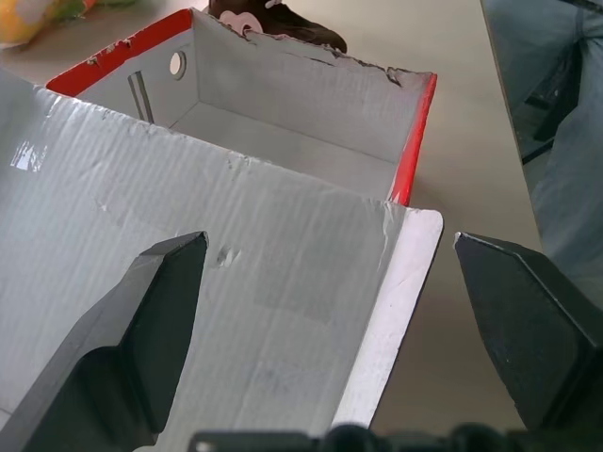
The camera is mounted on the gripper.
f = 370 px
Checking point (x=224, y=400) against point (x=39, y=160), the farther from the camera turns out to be point (x=39, y=160).
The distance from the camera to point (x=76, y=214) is 15.0 cm.
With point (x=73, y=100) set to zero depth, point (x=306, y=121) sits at 13.0 cm.
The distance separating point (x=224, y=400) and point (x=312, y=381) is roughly 3.2 cm.
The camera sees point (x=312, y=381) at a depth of 12.9 cm.
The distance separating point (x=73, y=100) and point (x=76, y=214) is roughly 5.4 cm.
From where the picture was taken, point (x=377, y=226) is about 13.8 cm away.
